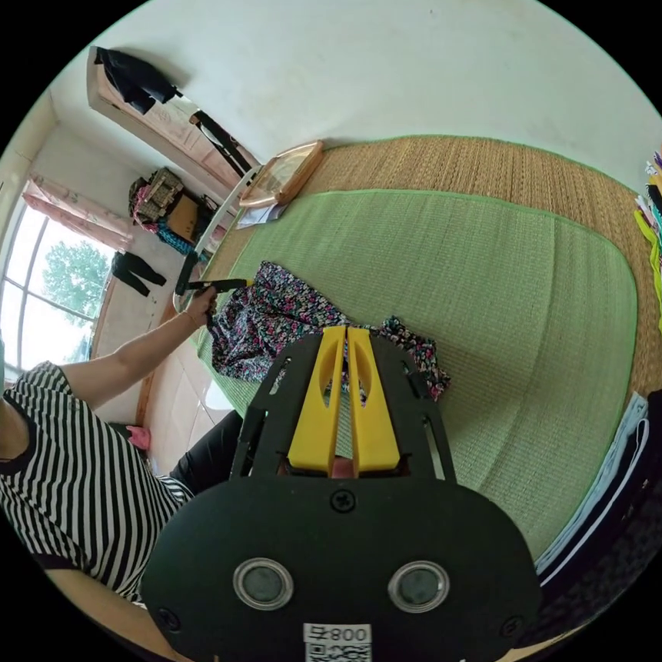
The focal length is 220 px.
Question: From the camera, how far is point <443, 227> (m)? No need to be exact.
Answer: Approximately 0.38 m.

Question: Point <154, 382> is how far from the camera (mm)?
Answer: The depth is 2738 mm.

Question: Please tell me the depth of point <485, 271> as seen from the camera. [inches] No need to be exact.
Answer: The depth is 12 in.

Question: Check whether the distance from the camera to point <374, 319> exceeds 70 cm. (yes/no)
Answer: No

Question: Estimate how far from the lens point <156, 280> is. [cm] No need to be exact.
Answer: Maybe 236 cm.

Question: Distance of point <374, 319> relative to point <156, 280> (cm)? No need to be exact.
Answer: Best guess: 321 cm.

